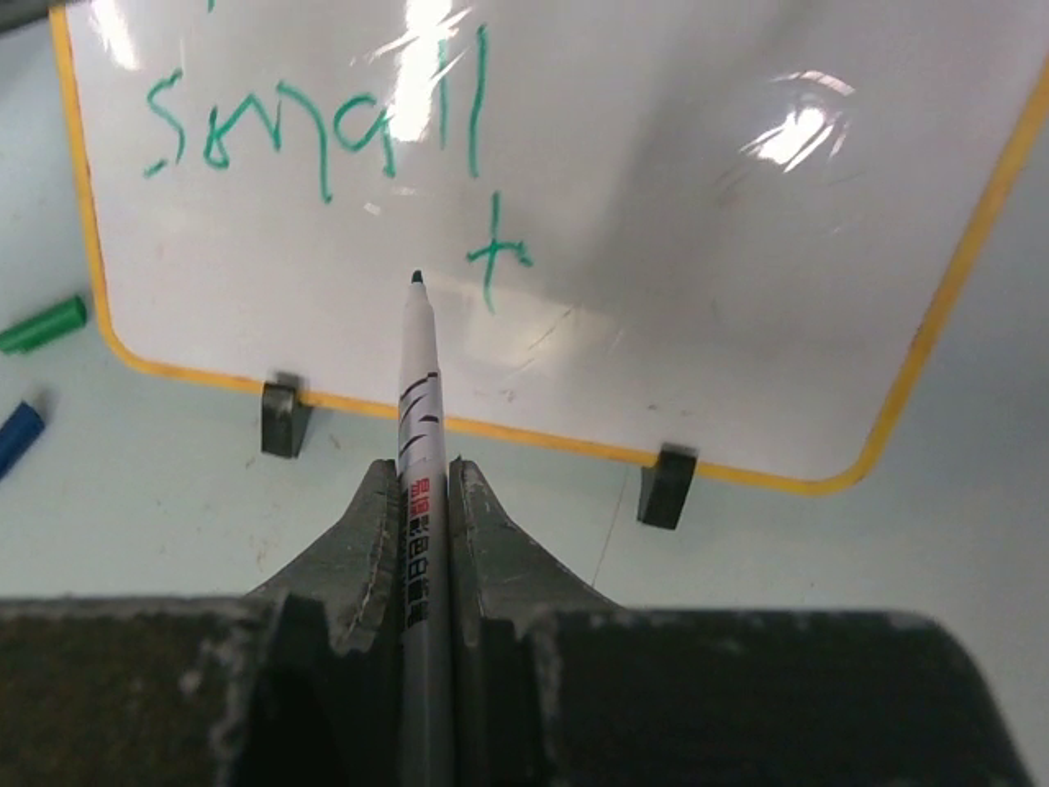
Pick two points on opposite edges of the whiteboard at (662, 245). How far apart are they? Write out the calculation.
True size ≈ 30.2 cm
Edge pixels: (89, 245), (979, 245)
Apparent size = 979 - 89 = 890 px
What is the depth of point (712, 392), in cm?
24.7
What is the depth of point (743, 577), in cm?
27.0
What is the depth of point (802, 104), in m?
0.201
